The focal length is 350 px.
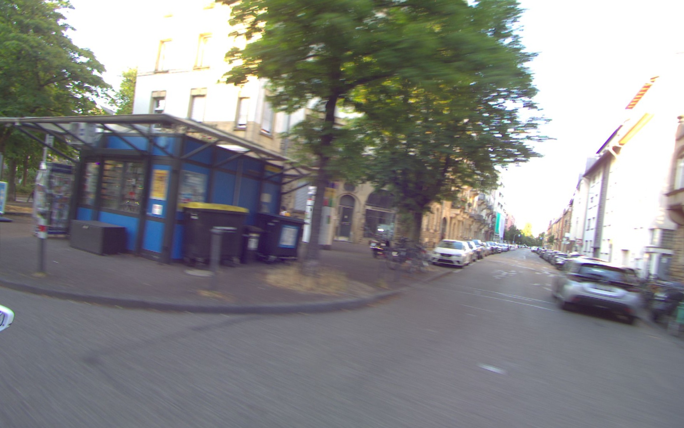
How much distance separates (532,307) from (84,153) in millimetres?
12162

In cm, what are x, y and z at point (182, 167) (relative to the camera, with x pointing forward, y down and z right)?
(726, -110, -334)

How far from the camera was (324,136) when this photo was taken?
24.5 feet

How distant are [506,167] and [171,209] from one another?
1419 cm

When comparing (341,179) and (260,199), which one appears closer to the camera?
(341,179)

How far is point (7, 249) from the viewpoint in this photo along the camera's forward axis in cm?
693

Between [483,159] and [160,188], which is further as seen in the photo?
[483,159]

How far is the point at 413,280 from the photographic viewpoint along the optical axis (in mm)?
11696

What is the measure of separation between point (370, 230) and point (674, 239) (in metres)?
20.2

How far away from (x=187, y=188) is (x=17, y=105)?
32.1 ft

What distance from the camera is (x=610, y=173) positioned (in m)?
38.2

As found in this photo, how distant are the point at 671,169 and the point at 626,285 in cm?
2056

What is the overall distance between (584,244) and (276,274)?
52824 millimetres

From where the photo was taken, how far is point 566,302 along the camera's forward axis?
31.9 feet

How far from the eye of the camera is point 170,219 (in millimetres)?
7324

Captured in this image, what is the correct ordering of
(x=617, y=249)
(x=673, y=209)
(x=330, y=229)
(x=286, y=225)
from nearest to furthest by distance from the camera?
(x=286, y=225)
(x=330, y=229)
(x=673, y=209)
(x=617, y=249)

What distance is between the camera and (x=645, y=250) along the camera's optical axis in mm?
24726

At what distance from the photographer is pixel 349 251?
59.6 feet

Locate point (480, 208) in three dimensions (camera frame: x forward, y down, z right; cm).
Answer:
(6289, -253, 2448)

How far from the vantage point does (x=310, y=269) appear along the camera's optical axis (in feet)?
24.8

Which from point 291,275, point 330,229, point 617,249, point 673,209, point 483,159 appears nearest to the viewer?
point 291,275

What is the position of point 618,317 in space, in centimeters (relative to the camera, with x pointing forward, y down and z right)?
(1018, 263, 797)

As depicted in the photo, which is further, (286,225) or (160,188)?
(286,225)
